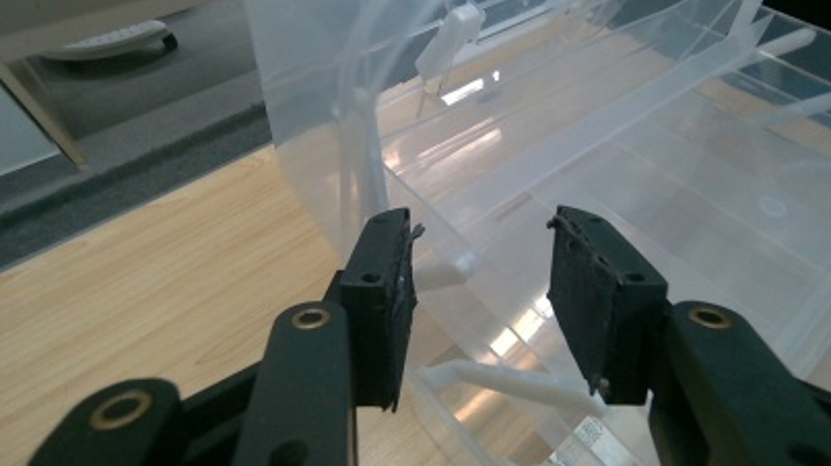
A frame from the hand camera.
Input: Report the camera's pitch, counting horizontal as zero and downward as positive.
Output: about 52°
